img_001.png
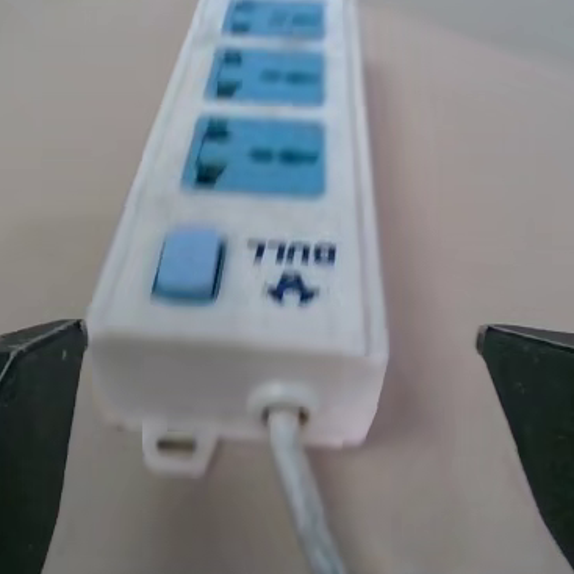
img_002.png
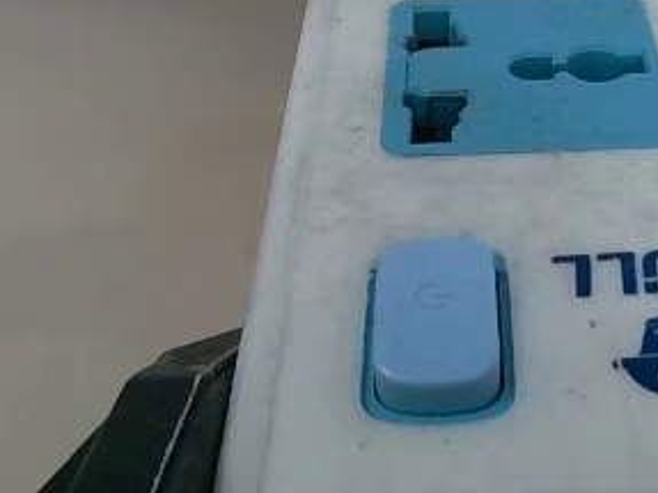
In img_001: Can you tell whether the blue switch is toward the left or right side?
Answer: left
